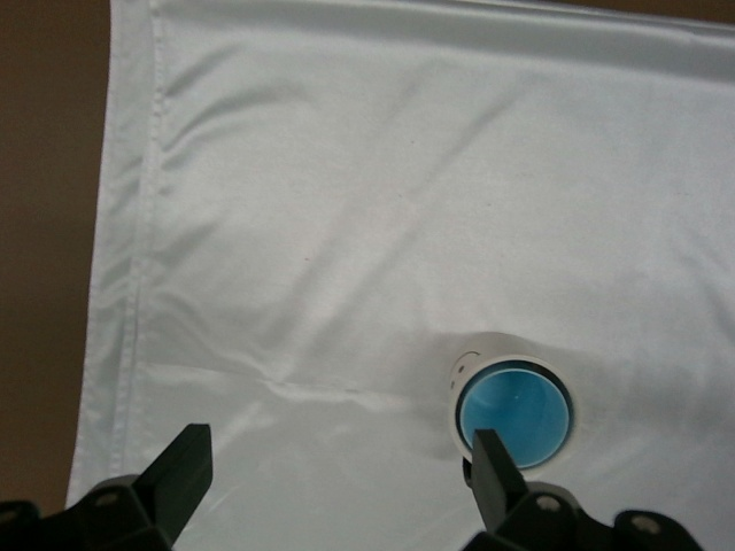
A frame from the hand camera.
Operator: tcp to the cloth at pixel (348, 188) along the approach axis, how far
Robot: About 9.8 inches along the axis.
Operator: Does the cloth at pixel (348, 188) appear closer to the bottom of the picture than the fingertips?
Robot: No.
